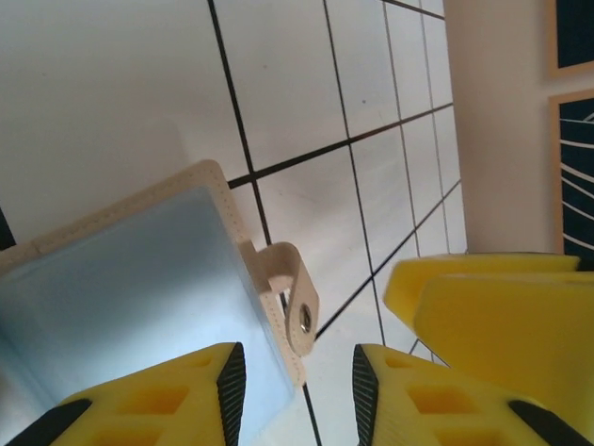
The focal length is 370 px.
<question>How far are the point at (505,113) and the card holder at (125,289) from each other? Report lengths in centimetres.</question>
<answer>Roughly 52.8 cm in a straight line.</answer>
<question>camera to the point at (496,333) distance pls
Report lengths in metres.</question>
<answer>Maybe 0.076 m.</answer>
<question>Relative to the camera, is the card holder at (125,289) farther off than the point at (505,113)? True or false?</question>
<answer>false</answer>
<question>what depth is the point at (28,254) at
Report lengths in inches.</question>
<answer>The camera is 4.0 in from the point at (28,254).</answer>
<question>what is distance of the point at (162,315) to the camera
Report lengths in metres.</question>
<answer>That's 0.126 m.</answer>
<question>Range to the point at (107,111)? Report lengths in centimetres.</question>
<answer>The camera is 12.1 cm from the point at (107,111).</answer>
